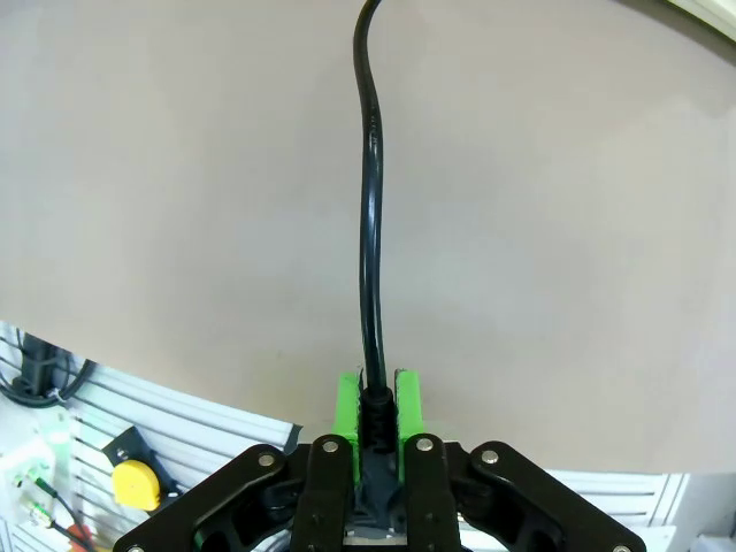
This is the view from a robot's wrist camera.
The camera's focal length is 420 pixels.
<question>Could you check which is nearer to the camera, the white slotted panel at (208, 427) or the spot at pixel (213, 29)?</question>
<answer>The spot at pixel (213, 29)</answer>
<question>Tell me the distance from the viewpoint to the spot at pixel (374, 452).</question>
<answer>12.7 cm</answer>
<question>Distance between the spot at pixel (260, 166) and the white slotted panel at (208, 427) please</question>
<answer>28.6 cm</answer>
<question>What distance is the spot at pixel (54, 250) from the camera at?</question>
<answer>28.0 cm</answer>
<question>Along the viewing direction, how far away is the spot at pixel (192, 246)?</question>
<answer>27.8 cm</answer>
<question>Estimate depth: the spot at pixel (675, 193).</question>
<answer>26.9 cm</answer>
